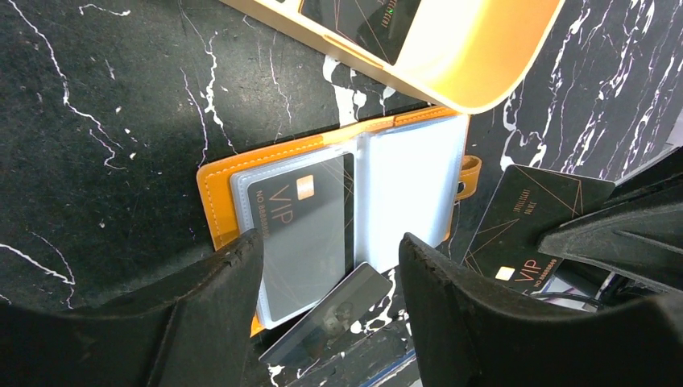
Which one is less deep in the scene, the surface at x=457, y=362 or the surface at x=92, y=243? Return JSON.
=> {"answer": "surface at x=457, y=362"}
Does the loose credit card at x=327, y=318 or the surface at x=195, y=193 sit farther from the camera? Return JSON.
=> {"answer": "loose credit card at x=327, y=318"}
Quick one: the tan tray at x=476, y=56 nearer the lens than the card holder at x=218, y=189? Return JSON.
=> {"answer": false}
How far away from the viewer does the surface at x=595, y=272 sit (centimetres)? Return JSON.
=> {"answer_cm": 36.2}
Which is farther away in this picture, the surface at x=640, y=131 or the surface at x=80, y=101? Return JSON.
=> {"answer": "surface at x=640, y=131"}
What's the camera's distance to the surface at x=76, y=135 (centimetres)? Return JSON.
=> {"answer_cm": 11.3}
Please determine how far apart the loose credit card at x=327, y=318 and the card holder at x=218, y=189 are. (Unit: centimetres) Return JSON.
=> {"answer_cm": 12.0}
